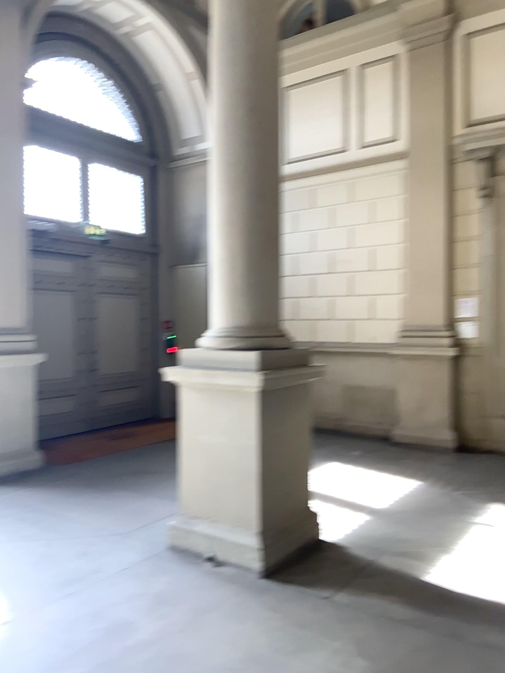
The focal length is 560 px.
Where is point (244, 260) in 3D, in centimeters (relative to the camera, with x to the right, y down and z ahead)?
(-5, -48, 392)

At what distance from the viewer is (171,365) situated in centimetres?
409

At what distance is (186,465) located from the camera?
407cm

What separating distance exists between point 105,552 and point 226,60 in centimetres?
358

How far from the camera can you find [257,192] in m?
3.92

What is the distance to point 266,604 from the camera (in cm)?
322

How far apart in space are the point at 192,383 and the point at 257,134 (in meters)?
1.82

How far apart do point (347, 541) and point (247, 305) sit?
1891 millimetres

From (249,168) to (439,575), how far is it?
118 inches

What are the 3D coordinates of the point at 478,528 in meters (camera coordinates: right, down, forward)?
(1.77, 1.55, 4.36)

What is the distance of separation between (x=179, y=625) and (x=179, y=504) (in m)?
1.19

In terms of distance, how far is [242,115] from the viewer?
393 centimetres

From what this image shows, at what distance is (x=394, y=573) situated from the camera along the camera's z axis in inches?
143

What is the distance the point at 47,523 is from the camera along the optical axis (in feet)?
14.7

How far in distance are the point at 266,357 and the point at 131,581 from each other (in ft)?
5.42

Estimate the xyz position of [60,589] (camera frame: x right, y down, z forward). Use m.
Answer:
(-1.17, 1.59, 3.44)

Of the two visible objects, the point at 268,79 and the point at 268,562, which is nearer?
the point at 268,562

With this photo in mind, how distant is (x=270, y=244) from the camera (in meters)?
3.95

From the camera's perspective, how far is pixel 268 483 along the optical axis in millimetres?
3828
